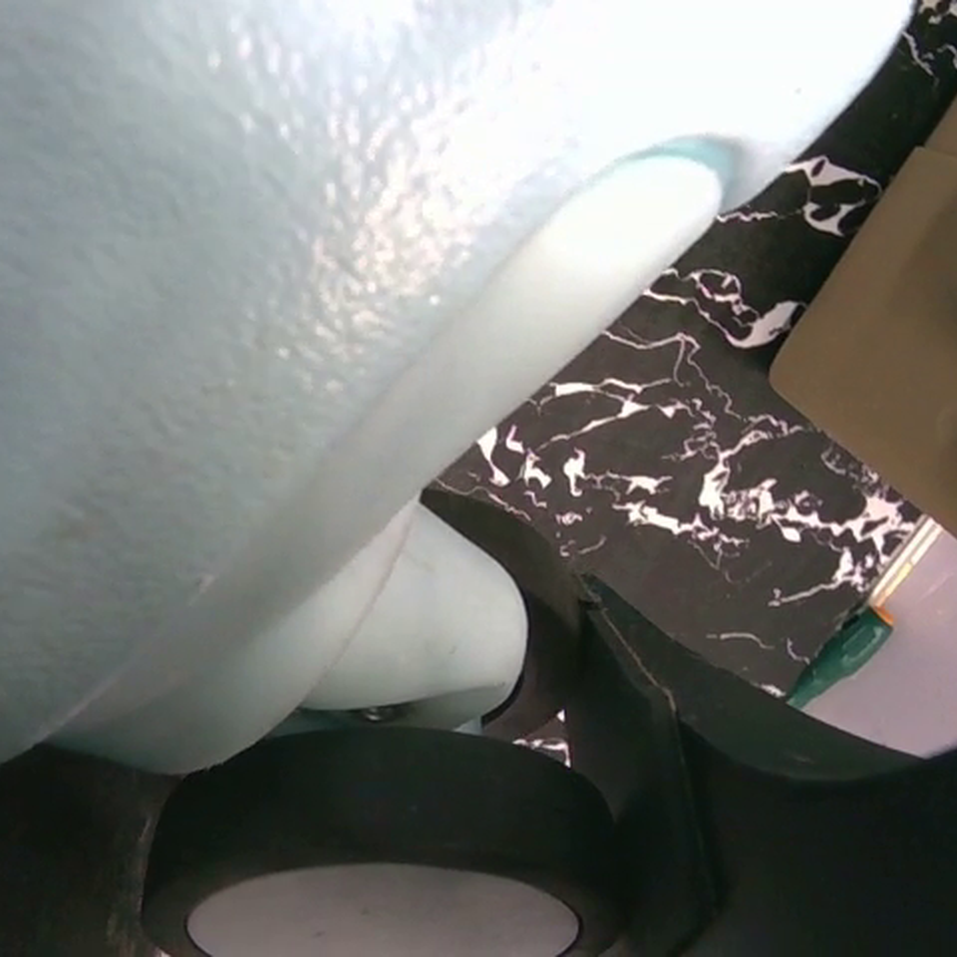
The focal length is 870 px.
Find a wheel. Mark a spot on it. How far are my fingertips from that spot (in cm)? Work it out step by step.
Where the fingertips would meet: at (394, 590), depth ≈ 14.9 cm
Wheel: at (371, 838), depth ≈ 8.6 cm
Forward = object depth − fingertip depth = 8.6 − 14.9 = -6.3 cm
Right of the fingertips ≈ 0.1 cm
Down from the fingertips ≈ 1.8 cm
Total distance = √(forward² + right² + down²) = √((-6.3)² + 0.1² + 1.8²) = 6.6 cm
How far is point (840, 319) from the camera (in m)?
0.339
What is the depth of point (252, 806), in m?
0.089
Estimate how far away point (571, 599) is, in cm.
12.5
